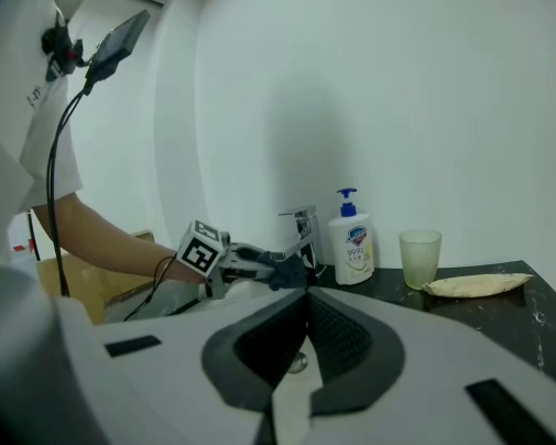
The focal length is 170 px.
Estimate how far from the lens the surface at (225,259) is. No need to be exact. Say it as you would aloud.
three hundred twenty-five millimetres
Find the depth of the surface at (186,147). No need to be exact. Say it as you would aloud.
six hundred ninety millimetres
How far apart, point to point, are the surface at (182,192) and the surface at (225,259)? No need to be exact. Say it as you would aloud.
five hundred twenty-two millimetres
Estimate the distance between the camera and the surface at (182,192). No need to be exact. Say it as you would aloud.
six hundred eighty-nine millimetres
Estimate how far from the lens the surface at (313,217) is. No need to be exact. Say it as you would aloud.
three hundred ninety-one millimetres
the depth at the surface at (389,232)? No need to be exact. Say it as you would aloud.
three hundred forty-five millimetres
